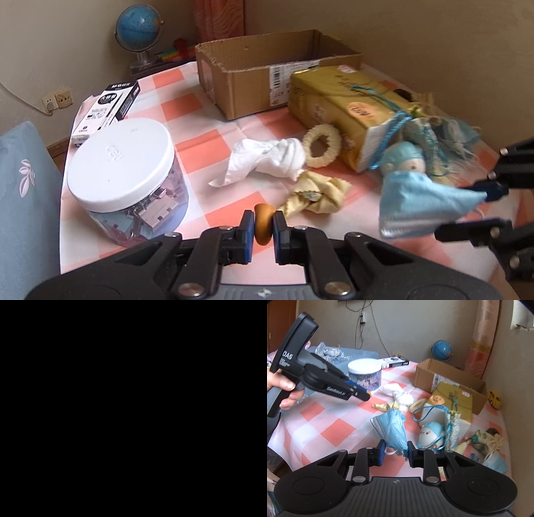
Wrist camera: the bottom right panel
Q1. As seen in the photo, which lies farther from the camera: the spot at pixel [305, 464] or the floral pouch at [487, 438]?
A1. The floral pouch at [487, 438].

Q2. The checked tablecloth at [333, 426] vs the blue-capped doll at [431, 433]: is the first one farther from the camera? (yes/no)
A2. Yes.

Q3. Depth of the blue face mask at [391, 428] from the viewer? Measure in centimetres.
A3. 14 cm.

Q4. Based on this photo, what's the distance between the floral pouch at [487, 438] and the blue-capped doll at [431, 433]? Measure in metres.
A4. 0.15 m.

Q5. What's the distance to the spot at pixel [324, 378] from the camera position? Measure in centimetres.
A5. 14 cm.

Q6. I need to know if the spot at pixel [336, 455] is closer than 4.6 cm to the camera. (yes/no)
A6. No.

